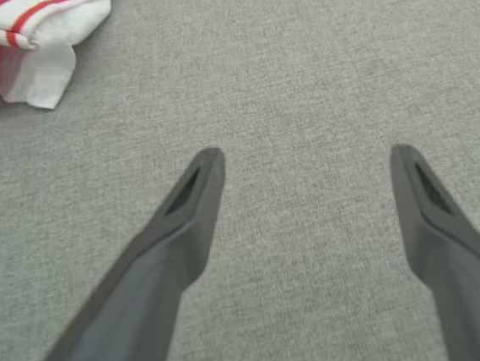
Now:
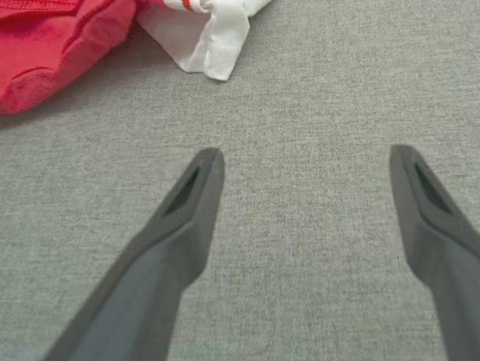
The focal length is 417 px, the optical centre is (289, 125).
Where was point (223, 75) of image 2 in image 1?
[49, 104]
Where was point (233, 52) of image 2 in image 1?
[59, 81]
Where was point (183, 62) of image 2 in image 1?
[7, 94]
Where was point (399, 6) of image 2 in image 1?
[223, 15]
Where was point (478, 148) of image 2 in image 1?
[283, 135]
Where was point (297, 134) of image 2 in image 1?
[121, 151]
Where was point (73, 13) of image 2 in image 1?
out of view
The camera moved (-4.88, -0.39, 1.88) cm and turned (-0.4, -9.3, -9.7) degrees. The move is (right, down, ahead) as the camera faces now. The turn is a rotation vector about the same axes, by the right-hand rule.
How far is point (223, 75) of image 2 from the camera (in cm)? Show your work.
In image 1: (49, 104)
Lens distortion: small
Without the rotation = (49, 104) rotated by (0.4, 9.3, 9.7) degrees = (138, 71)
Parallax in x = 138 - 223 = -85 px
Pixels from centre = 138 - 289 = -151 px
Depth = (focal length * move right - pixels from centre * move ahead) / parallax = (417 * (-4.88) - (-151) * 1.88) / (-85) = (-2034.96 - (-283.88)) / (-85) = -1751.08 / (-85) = 20.6 cm
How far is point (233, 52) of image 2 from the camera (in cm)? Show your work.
In image 1: (59, 81)
Lens distortion: small
Without the rotation = (59, 81) rotated by (0.4, 9.3, 9.7) degrees = (150, 51)
Parallax in x = 150 - 233 = -83 px
Pixels from centre = 150 - 289 = -139 px
Depth = (focal length * move right - pixels from centre * move ahead) / parallax = (417 * (-4.88) - (-139) * 1.88) / (-83) = (-2034.96 - (-261.32)) / (-83) = -1773.64 / (-83) = 21.4 cm
